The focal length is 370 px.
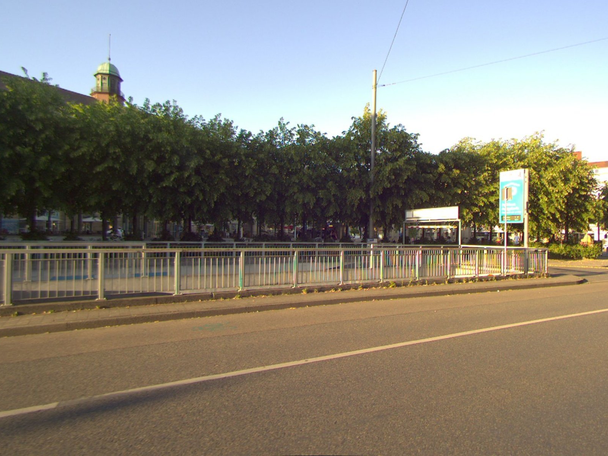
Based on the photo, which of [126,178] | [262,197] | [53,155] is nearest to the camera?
[53,155]

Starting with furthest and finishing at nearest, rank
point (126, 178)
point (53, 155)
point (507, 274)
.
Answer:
point (126, 178)
point (53, 155)
point (507, 274)

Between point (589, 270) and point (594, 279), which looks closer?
point (594, 279)

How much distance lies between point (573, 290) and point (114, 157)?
60.5 feet

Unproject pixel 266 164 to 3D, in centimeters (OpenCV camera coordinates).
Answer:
(-209, -340, 2111)

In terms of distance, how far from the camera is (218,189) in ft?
63.1

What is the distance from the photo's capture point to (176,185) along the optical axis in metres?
18.4

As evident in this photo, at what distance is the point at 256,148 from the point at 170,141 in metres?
4.72

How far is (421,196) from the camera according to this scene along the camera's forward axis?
68.4 ft

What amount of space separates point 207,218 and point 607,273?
1904 centimetres

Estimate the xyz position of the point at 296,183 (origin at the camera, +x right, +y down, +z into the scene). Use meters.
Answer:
(-0.42, -2.41, 21.02)

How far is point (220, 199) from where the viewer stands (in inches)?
882

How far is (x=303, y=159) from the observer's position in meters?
21.8

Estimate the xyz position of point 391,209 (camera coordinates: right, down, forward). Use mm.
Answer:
(5195, -1055, 21906)

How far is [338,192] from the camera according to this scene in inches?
835

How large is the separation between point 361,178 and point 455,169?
5.79m

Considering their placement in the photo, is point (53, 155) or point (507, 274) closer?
point (507, 274)

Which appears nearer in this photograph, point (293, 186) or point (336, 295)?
point (336, 295)

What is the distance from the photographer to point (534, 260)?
46.2ft

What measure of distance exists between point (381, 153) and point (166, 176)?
1144cm

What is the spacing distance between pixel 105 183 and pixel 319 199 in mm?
10715

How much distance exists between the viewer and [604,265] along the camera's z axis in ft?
66.1

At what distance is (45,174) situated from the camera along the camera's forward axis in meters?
16.2
